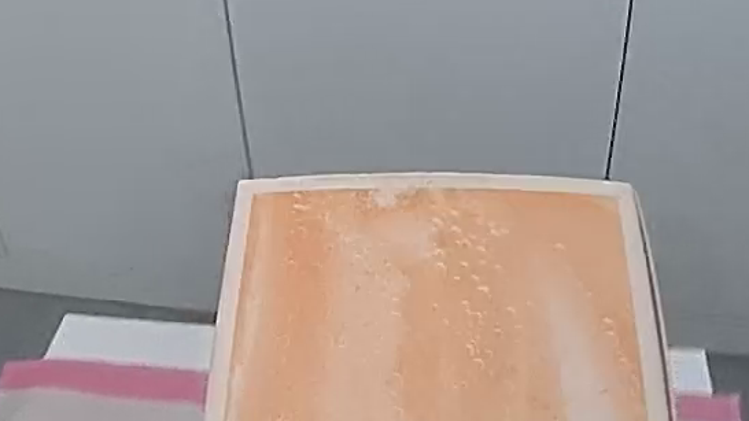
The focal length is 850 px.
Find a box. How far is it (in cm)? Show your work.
Pixel: (442, 416)
Opposite edges: (206, 410), (671, 410)
Span in the image = 671 - 206 = 465 px
Real span ≈ 5.0 cm
Distance from the camera = focal length * real span / span in the image = 850 * 5.0 / 465 = 9.1 cm
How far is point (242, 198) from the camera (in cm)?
10.4
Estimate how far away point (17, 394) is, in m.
0.624
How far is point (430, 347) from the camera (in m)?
0.091
